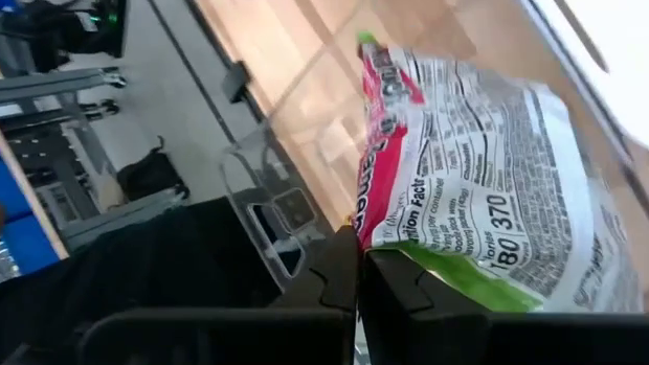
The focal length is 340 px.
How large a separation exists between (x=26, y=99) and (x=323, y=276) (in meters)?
3.704

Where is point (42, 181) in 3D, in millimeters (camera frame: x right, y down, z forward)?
(-2341, -9, 2802)

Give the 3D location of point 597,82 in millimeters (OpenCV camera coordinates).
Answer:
(99, -37, 123)

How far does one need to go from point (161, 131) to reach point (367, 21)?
2823 millimetres

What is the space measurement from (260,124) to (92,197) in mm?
3185

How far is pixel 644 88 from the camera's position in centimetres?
13.3

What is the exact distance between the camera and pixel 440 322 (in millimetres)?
46

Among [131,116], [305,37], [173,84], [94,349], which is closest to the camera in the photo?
[94,349]

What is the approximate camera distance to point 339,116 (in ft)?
1.049

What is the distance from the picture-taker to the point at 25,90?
8.787 feet

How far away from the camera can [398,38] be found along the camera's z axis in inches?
9.91

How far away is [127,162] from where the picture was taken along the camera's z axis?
3.048m

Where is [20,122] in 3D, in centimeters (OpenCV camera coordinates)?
(-253.0, -49.7, 281.2)

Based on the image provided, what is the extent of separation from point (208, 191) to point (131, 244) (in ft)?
6.371

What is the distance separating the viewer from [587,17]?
0.151 metres

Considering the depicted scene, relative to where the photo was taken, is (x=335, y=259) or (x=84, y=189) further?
(x=84, y=189)

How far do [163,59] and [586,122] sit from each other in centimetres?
254.5

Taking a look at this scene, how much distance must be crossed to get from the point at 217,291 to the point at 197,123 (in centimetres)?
186.2

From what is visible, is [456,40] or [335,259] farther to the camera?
[456,40]

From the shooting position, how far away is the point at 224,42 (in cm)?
40.2

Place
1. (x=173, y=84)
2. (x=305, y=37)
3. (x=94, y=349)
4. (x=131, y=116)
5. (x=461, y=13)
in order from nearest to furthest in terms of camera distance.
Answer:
(x=94, y=349) → (x=461, y=13) → (x=305, y=37) → (x=173, y=84) → (x=131, y=116)

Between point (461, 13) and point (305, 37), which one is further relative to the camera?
point (305, 37)

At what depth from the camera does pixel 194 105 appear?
2195 millimetres
